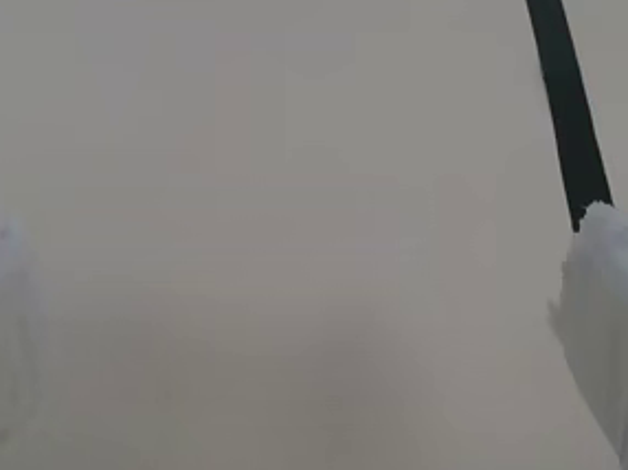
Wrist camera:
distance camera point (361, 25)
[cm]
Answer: 46.7 cm
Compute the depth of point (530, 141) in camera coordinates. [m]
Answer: 0.406 m
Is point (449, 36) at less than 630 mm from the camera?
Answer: Yes
